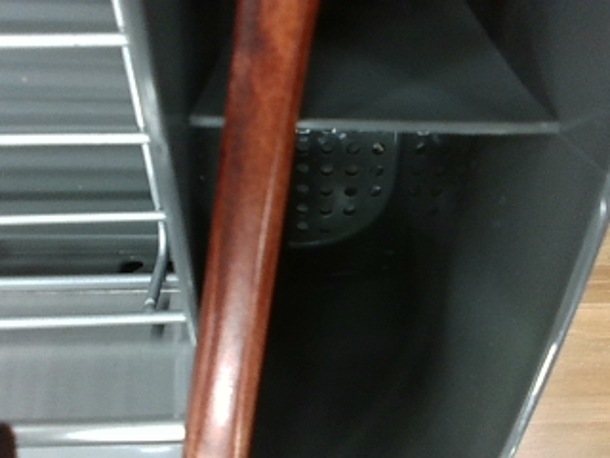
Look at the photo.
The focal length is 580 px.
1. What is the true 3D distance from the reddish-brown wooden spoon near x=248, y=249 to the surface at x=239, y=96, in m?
0.020 m.
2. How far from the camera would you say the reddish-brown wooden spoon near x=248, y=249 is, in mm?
76 mm.
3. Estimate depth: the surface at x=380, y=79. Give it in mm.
85 mm.
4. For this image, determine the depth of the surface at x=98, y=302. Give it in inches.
7.7 in.
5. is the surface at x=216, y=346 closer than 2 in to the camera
Nope.
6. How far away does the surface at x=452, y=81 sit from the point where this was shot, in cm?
8.5 cm.
